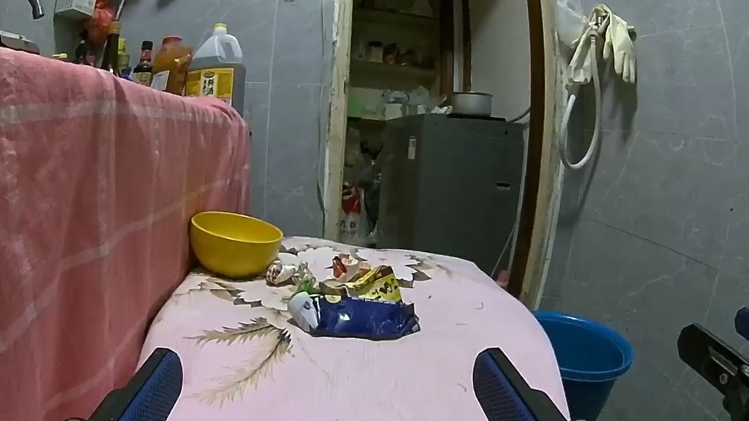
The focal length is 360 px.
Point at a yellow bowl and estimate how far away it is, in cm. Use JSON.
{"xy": [236, 243], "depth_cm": 46.0}
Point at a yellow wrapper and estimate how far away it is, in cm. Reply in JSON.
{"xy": [377, 288], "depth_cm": 42.7}
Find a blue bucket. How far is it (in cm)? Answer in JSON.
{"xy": [587, 360], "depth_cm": 55.1}
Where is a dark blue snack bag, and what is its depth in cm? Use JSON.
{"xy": [366, 319], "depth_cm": 35.6}
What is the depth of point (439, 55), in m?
2.006
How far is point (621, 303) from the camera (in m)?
0.770
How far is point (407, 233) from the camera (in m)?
1.473
